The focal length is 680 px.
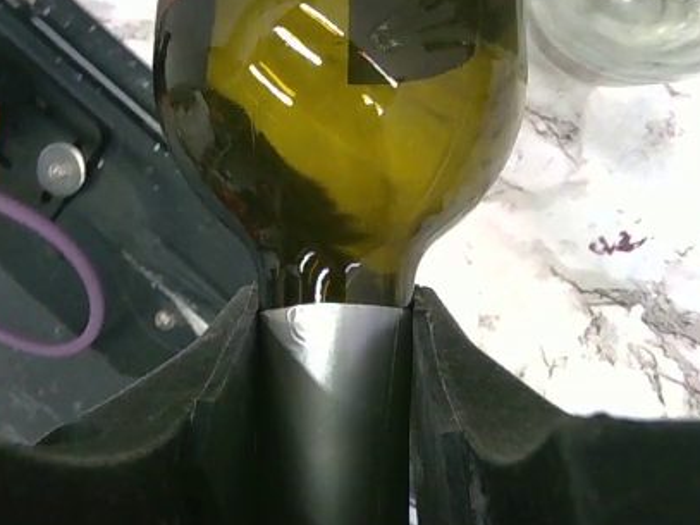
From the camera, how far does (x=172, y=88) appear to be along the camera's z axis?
0.118 meters

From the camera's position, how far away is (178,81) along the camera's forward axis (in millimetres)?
116

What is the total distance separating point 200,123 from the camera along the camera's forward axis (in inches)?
4.49

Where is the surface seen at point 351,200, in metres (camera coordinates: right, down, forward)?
(0.000, -0.010, 0.111)

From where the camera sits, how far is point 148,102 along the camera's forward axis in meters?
0.364

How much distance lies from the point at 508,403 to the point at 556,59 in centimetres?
25.1

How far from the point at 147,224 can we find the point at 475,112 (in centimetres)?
29.6

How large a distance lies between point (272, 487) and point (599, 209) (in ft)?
0.808

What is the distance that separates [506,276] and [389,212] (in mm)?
228

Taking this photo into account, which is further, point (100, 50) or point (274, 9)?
point (100, 50)

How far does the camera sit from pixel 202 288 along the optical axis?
0.377 meters

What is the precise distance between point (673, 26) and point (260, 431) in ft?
0.416

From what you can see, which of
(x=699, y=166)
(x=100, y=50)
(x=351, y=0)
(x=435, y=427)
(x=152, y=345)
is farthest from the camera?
(x=152, y=345)

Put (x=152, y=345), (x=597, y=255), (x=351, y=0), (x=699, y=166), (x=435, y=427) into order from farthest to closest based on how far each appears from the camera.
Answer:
1. (x=152, y=345)
2. (x=597, y=255)
3. (x=699, y=166)
4. (x=351, y=0)
5. (x=435, y=427)

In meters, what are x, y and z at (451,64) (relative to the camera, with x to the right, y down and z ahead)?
(0.017, -0.032, 0.108)

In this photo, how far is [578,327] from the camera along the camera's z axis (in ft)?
1.073

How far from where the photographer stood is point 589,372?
0.331 m

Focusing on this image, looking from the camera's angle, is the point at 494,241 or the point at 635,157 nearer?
the point at 635,157

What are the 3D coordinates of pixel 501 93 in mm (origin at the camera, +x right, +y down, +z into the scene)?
(27, -30, 117)

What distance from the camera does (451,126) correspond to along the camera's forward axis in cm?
11.1

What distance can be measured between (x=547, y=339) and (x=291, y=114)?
25.7cm

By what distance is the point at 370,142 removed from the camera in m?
0.107

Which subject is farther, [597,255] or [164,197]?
[164,197]
